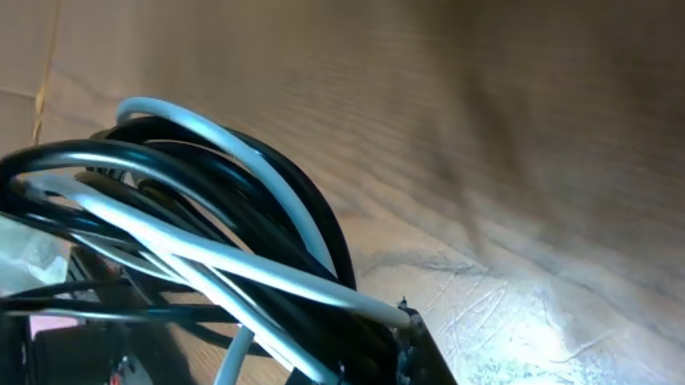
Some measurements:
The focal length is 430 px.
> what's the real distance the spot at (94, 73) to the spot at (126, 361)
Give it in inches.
About 15.9 inches.
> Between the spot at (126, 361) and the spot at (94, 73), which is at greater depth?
The spot at (94, 73).
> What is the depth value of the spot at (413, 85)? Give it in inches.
About 8.9 inches.
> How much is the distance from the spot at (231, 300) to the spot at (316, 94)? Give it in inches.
About 7.9 inches.
